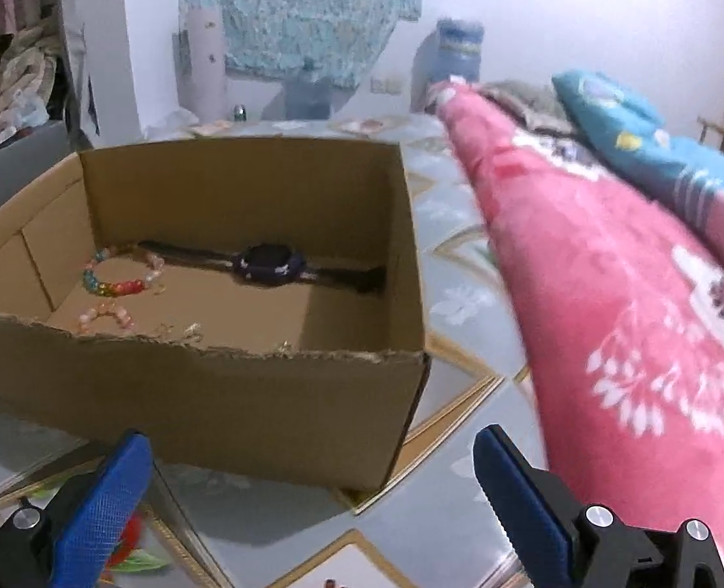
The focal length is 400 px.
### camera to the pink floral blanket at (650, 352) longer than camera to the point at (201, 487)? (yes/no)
yes

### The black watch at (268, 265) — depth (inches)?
about 12.7 in

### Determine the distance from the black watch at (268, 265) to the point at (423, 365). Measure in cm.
about 22.2 cm

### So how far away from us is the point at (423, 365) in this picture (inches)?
about 5.1 in

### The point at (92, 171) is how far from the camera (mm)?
about 305 mm

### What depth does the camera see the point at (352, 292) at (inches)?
about 12.8 in

